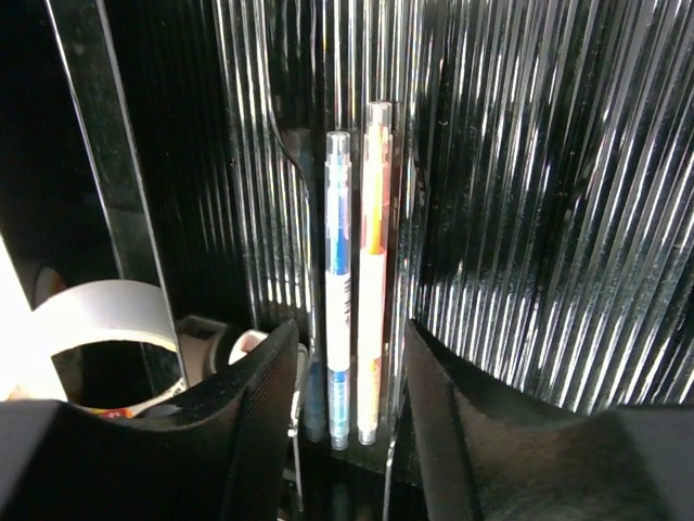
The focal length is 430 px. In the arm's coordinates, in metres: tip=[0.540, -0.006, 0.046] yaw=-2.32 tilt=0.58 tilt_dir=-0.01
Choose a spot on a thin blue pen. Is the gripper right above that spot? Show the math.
Thin blue pen: pixel (338, 165)
Going straight down, the gripper lands at: (372, 293)
Offset right in the picture ~ -0.012 m
Offset up in the picture ~ 0.049 m
Picture right, in the arm's axes = (cos(yaw), sin(yaw)) = (cos(-2.32), sin(-2.32)) = (-0.681, -0.732)
Picture up, in the arm's axes = (-sin(yaw), cos(yaw)) = (0.732, -0.681)
Move = offset right * picture right + offset up * picture up = -0.012 * (-0.681, -0.732) + 0.049 * (0.732, -0.681) = (0.044, -0.025) m
Goal = tip + move = (0.540, -0.006) + (0.044, -0.025) = (0.584, -0.031) m
Length of the move = sqrt(0.044**2 + (-0.025)**2) = 0.051 m
Lined up (within 0.02 m)? 0.051 >= 0.02, so no
